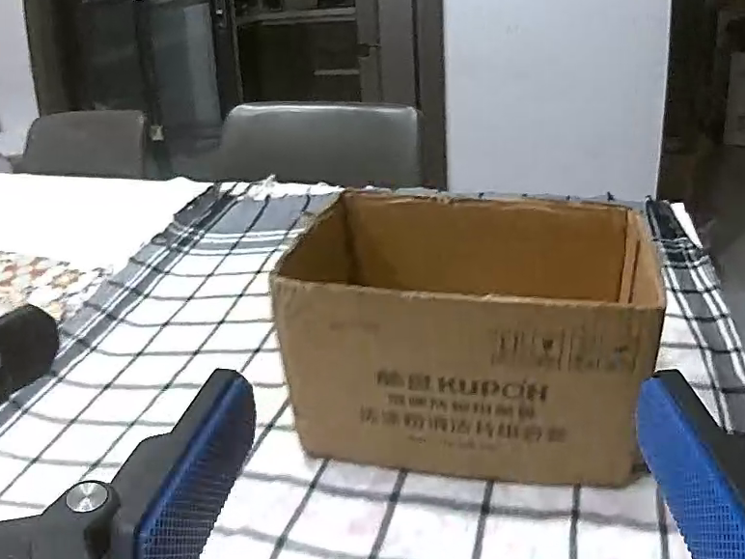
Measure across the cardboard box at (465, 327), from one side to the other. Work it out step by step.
Physical span ≈ 20.3 cm
Edge pixels: (458, 474), (472, 199)
Span in the image = √((472 - 458)² + (474 - 199)²) = 275 px
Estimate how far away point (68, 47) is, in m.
1.88
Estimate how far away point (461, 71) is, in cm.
156.9
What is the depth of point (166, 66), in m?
1.84
